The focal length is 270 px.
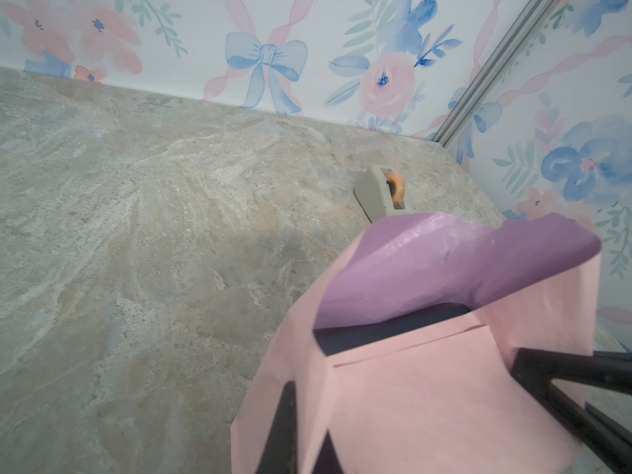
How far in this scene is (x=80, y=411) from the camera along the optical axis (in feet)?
0.542

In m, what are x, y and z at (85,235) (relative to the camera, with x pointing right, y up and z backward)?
(-0.215, 0.001, -0.235)

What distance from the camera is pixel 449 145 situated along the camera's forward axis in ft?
2.462

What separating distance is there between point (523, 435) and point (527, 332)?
4.7cm

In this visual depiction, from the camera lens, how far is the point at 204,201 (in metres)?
0.312

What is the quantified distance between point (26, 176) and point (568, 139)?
2.750ft

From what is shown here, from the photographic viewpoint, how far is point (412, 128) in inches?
28.07

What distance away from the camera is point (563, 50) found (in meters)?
0.550

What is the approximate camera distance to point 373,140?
585 mm

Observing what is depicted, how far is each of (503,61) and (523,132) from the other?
15.8cm

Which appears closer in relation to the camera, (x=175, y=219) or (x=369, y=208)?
(x=175, y=219)

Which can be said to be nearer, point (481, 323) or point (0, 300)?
point (481, 323)

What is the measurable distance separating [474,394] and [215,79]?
52.7 centimetres

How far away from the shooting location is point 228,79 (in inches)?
18.38

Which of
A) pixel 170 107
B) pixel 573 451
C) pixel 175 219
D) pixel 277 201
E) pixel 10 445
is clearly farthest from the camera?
pixel 170 107

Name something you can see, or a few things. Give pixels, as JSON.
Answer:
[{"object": "dark navy cardboard box", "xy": [388, 328]}]

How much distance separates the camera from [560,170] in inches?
21.97

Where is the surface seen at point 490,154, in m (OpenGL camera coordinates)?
(0.418, 0.186, -0.669)
